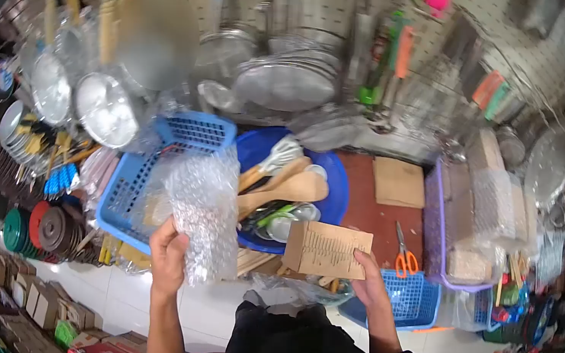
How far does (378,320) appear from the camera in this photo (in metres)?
0.348

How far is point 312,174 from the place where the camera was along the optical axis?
649mm

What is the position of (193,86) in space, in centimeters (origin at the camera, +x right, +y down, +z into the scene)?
(-21.1, -21.8, 50.3)

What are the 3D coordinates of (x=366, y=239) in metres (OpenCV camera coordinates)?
(0.146, 0.107, 0.377)

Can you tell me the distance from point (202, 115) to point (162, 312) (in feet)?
1.795

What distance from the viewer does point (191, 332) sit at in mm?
1217

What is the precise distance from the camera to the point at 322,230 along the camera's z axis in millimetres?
355

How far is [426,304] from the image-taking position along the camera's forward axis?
2.866 feet

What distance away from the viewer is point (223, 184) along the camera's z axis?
302 mm

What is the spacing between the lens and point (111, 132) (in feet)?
1.420

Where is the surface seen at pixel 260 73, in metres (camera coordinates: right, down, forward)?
(-0.031, -0.156, 0.327)

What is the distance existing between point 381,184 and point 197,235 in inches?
25.96

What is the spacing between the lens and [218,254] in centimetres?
25.6

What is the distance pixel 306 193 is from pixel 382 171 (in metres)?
0.321

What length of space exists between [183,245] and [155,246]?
0.042 meters

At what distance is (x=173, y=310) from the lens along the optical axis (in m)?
0.282
